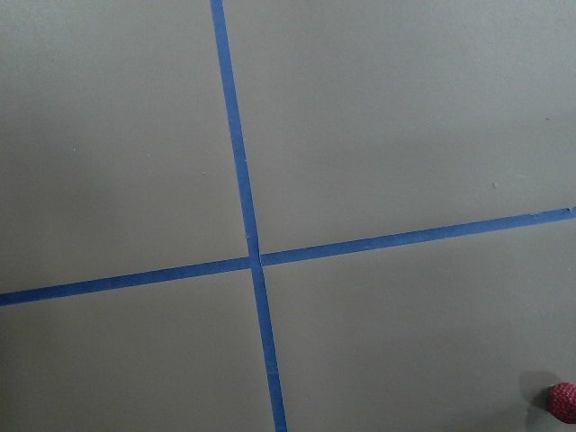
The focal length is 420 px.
Prompt: Depth reading at the surface at (29,262)?
Response: 34.5 cm.

Prompt: Length of the straight line joining the surface at (58,184) and the surface at (494,191)?
Response: 36.2 cm.

Prompt: Judge whether the surface at (494,191) lies more than 69 cm away from the camera. Reply YES or NO.
Response: NO.

Prompt: Is the surface at (35,220) nearer than 65 cm to the camera or not? Reply YES or NO.
Response: YES.

